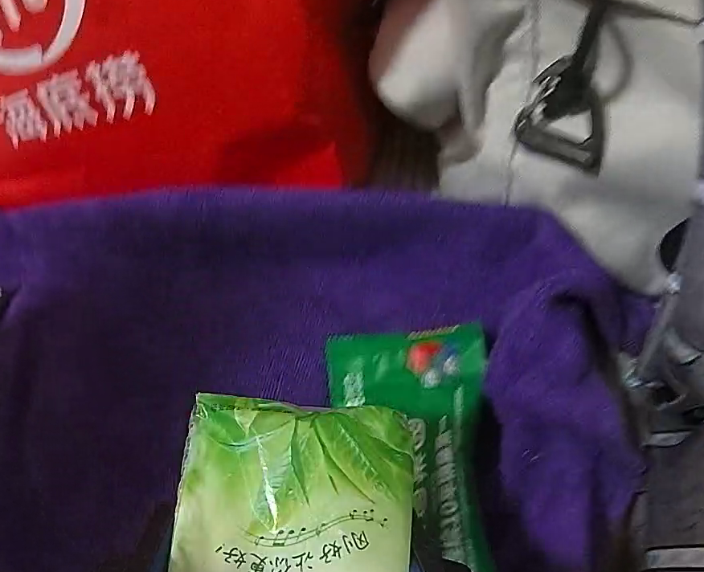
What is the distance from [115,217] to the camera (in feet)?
0.714

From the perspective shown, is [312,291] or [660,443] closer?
[660,443]

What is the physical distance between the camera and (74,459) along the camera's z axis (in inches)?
6.44

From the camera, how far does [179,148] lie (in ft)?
0.656

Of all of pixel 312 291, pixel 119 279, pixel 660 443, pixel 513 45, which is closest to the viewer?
pixel 660 443

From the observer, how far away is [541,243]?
0.539 ft

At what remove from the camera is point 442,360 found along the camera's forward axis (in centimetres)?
16.8

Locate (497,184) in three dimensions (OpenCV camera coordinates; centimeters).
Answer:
(5.6, -4.1, 18.5)

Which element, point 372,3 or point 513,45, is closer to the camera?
point 513,45

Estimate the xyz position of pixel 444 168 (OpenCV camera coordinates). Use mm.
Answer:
(41, -53, 214)

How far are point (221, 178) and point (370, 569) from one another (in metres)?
0.173

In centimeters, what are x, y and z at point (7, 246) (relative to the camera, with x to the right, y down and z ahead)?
(-19.3, -3.3, 23.5)

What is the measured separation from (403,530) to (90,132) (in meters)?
0.206

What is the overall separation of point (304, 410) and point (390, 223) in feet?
0.323

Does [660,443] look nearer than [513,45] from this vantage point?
Yes

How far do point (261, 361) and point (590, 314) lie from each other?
11.9 cm

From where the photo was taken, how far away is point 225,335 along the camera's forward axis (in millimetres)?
195

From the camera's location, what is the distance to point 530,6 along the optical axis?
14.7cm

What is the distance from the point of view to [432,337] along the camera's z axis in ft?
0.572

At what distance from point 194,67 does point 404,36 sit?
8.3 cm

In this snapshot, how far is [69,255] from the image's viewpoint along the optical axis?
227 millimetres

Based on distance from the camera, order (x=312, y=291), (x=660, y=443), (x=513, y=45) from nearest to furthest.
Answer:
(x=660, y=443)
(x=513, y=45)
(x=312, y=291)

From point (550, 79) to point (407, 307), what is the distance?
102 mm
